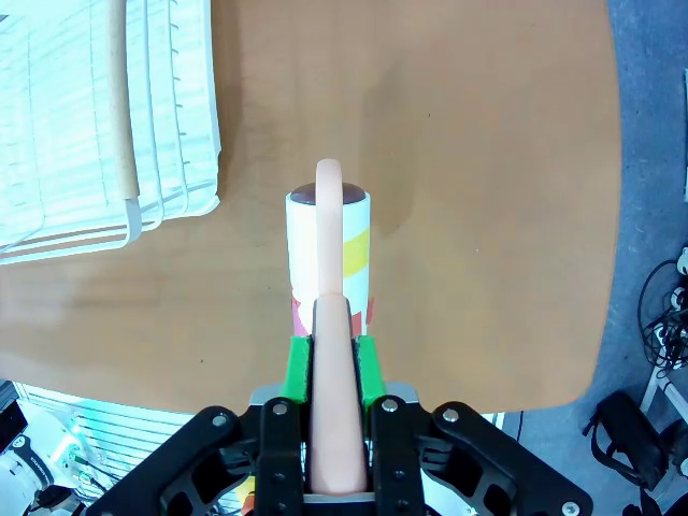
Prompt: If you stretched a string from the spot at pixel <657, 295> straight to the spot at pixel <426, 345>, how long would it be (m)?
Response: Around 1.334 m, point to point.

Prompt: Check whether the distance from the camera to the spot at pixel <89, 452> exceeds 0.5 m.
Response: Yep

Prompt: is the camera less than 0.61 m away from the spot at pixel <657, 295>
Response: Nope

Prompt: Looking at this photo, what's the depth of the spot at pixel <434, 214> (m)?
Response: Estimated at 0.350 m.

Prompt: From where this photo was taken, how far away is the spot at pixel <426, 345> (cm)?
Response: 39.8 cm, roughly.

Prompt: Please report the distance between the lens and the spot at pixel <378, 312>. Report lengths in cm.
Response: Looks like 39.0 cm.

